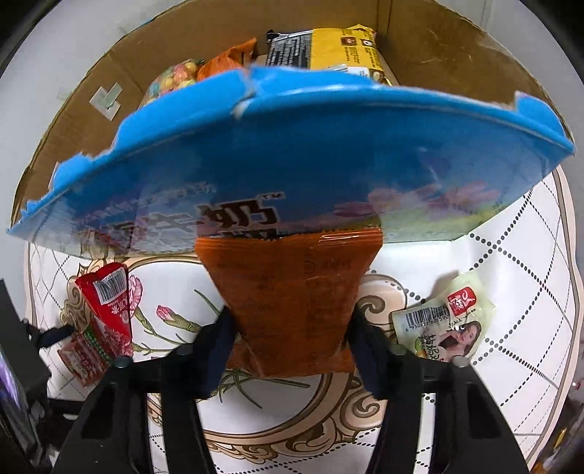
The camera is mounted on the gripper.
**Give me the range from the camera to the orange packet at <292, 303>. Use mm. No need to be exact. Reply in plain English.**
The distance between the lens and the orange packet at <292, 303> is 86 millimeters.

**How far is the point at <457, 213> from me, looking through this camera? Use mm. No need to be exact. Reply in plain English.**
The camera is separated from the point at <457, 213> by 71 millimeters.

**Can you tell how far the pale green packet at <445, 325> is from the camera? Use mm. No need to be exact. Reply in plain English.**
The range from the camera to the pale green packet at <445, 325> is 94 millimeters.

